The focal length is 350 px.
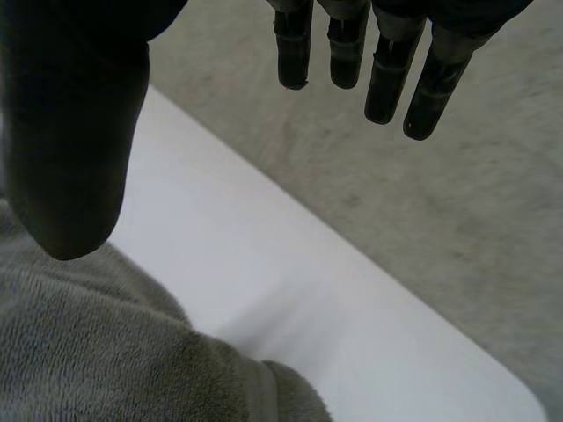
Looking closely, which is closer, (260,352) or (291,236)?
(260,352)

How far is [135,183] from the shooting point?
532mm

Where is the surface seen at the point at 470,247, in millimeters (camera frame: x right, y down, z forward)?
(323, 66, 580)

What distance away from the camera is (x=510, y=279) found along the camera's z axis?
0.559 m

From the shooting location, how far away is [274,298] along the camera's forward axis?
1.541 feet

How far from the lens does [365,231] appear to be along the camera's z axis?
66.7cm

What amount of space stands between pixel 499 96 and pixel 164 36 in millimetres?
710

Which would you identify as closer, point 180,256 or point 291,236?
point 180,256

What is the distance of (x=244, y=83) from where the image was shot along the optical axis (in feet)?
2.410

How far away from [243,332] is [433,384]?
0.274 meters

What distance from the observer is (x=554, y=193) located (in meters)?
0.508

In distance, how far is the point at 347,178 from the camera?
0.663 m

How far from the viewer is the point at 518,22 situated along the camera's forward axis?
0.490 meters

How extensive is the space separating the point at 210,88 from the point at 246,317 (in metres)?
0.552

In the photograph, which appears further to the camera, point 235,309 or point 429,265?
point 429,265

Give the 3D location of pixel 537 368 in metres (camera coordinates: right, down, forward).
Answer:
(0.427, 0.266, 0.567)

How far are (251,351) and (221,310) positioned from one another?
60 mm
